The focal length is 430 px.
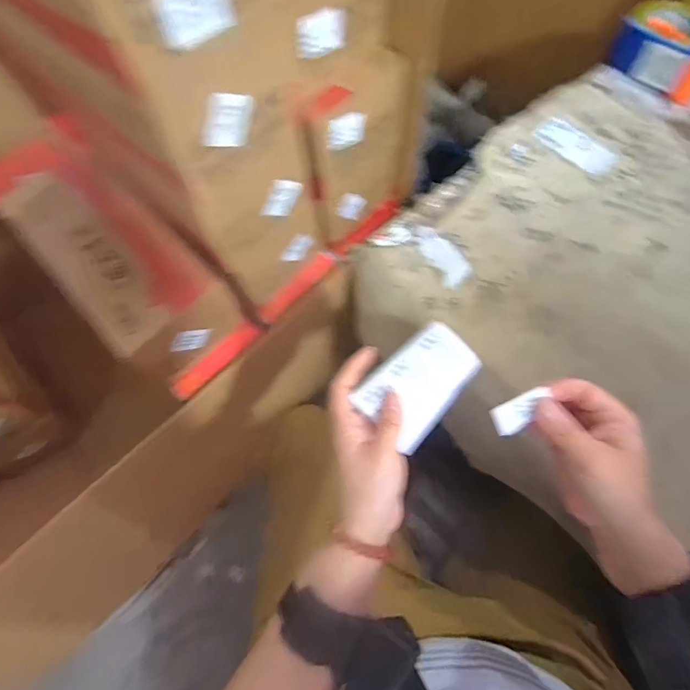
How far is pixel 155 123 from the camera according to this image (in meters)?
0.288

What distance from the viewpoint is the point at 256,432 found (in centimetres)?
70.9

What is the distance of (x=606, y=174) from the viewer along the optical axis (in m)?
0.580

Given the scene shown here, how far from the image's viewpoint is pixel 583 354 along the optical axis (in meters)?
0.503

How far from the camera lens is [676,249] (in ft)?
1.787

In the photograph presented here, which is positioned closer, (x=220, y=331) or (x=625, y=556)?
(x=625, y=556)

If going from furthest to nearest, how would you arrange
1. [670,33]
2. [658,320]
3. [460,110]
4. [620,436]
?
[460,110] → [670,33] → [658,320] → [620,436]

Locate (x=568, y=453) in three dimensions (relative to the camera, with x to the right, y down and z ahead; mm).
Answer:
(160, 78, 306)

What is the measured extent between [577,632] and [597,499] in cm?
32.3

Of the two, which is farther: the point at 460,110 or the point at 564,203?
the point at 460,110

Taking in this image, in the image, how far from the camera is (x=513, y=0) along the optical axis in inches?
41.40

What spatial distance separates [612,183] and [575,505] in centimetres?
46.0

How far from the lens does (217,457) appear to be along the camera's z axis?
0.653 m

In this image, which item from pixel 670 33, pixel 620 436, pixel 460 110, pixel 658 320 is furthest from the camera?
pixel 460 110

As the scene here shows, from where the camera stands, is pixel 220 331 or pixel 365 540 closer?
pixel 365 540

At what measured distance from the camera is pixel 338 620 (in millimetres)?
294

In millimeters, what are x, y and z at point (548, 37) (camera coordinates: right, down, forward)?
(505, -763, 1051)

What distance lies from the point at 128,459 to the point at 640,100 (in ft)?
2.959

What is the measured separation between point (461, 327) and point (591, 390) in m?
0.207

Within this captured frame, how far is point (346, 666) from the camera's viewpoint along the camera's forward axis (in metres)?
0.289

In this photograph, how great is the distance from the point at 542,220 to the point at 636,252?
125mm

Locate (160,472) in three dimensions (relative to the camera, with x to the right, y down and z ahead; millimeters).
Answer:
(-245, 169, 571)

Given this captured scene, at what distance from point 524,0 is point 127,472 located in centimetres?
132.4
